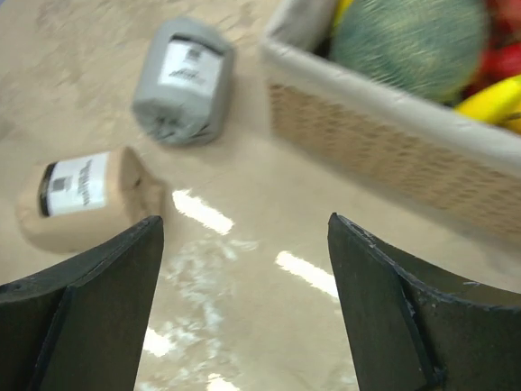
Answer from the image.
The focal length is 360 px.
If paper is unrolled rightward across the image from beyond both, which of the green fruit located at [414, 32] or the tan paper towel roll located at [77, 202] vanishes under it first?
The tan paper towel roll.
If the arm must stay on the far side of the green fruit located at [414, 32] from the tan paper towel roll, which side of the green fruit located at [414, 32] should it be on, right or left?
Right.
